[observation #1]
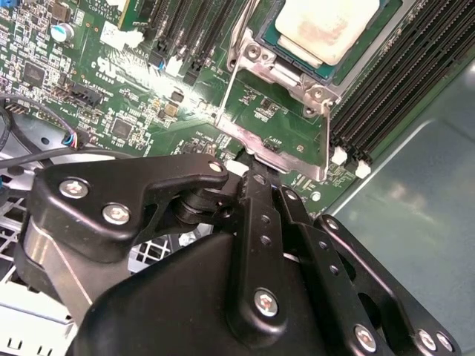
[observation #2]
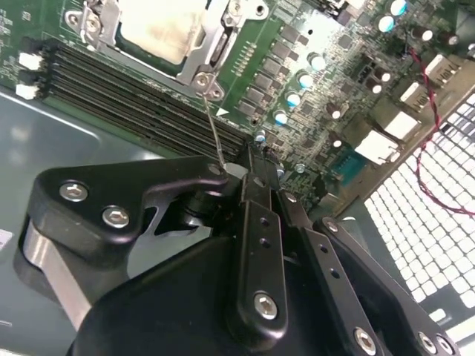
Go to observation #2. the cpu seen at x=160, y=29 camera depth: 6.6 in
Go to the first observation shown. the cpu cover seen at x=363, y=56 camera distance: 6.6 in
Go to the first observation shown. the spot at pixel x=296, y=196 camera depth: 5.5 in
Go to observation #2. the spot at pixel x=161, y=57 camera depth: 6.9 in
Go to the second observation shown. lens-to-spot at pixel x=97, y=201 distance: 2.8 in
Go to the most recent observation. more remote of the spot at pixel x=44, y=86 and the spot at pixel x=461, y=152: the spot at pixel x=44, y=86
